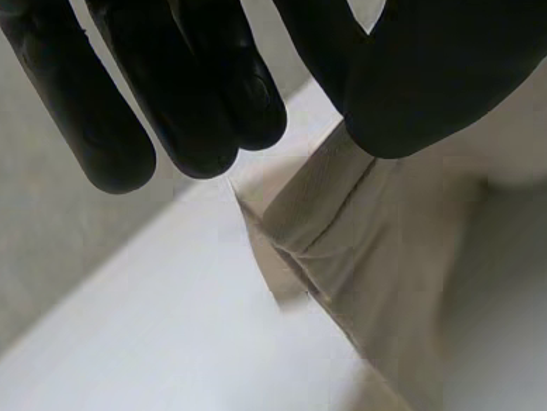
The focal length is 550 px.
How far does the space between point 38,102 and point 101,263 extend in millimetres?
242

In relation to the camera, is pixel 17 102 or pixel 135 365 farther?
pixel 17 102

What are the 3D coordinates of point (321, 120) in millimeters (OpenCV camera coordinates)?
(65, -117, 756)

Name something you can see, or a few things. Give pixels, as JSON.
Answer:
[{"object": "cloth", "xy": [376, 251]}]

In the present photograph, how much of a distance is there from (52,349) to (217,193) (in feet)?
0.937

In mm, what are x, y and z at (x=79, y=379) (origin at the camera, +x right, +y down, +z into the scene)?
(-211, 188, 600)

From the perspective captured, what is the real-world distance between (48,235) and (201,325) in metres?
0.318

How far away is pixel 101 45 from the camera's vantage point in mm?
722

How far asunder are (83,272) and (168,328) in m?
0.260

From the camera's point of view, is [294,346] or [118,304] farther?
[118,304]

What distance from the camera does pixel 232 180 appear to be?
29.27 inches

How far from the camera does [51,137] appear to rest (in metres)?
0.727

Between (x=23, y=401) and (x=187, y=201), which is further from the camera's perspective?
(x=187, y=201)

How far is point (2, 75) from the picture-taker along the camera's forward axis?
68.4cm

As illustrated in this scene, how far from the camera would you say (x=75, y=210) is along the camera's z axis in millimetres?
764

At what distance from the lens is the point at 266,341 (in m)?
0.499

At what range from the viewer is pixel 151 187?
2.627ft

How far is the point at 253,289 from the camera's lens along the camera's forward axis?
563 mm
